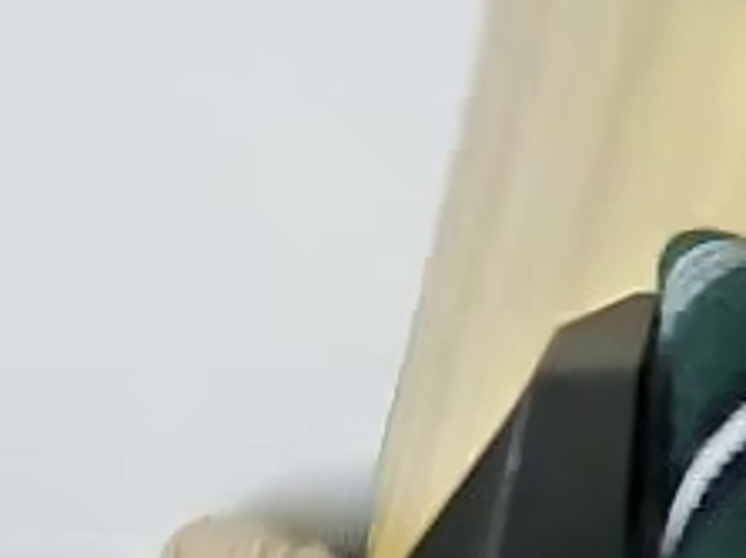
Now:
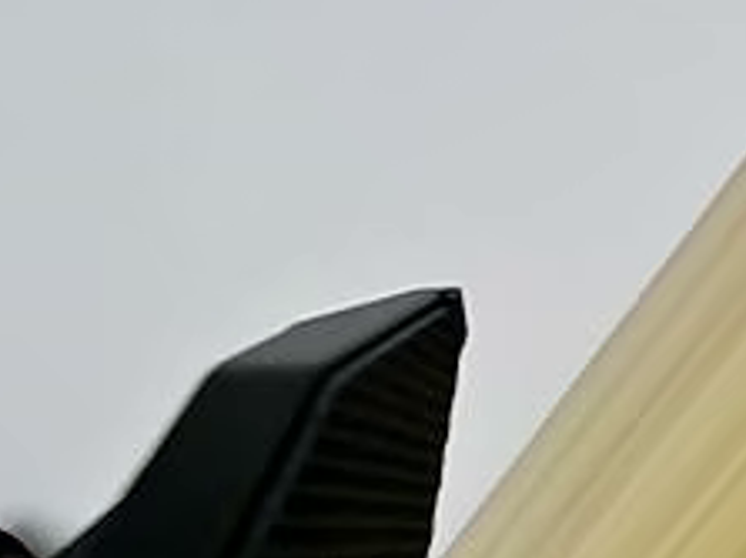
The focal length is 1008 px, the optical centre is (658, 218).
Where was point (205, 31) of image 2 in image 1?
out of view
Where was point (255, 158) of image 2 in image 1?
[30, 124]
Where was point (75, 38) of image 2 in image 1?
out of view
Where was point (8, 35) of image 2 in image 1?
out of view
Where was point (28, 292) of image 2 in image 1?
out of view
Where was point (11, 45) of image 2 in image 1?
out of view
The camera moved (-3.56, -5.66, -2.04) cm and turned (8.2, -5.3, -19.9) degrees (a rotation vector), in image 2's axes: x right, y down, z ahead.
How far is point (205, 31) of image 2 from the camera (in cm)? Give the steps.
Same point in image 1: out of view, so can't triangulate
Depth by eye ≈ 82.7 cm
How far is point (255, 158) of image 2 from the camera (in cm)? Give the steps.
Same point in image 1: (30, 124)
Lens distortion: small
Without the rotation = (30, 124) rotated by (-8.2, 5.3, 19.9) degrees = (200, 88)
Disparity in y = 88 - 158 = -70 px
Pixels from centre = 88 - 218 = -130 px
Depth = (focal length × move down - pixels from centre × move ahead) / disparity = (1008 × (-5.66) - (-130) × (-2.04)) / (-70) = (-5705.28 - 265.2) / (-70) = -5970.48 / (-70) = 85.3 cm
